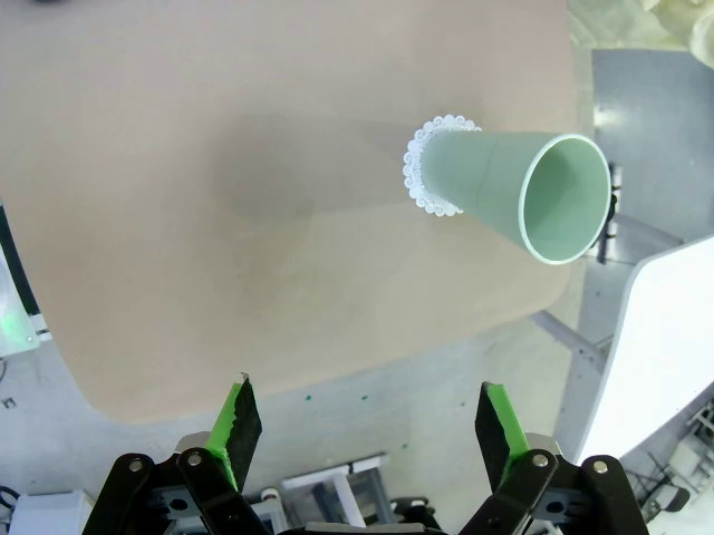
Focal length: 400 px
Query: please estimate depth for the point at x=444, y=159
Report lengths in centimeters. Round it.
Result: Approx. 32 centimeters
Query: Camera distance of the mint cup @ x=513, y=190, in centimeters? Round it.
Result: Approx. 22 centimeters
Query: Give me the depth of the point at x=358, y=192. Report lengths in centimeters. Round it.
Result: Approx. 35 centimeters
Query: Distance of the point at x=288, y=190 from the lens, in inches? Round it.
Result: Approx. 13 inches
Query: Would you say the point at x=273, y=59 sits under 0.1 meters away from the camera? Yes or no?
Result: No
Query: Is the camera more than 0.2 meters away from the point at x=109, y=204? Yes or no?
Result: Yes
